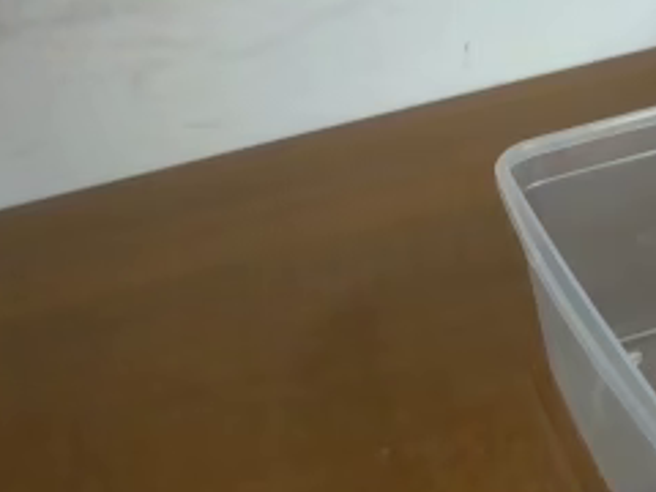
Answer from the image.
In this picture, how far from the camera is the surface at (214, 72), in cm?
60.2 cm

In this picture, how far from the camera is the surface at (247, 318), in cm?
44.8 cm

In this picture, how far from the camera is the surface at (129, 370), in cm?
43.5 cm

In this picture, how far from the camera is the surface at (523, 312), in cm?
40.0 cm

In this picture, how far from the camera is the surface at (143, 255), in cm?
53.0 cm

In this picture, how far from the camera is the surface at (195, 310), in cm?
46.7 cm

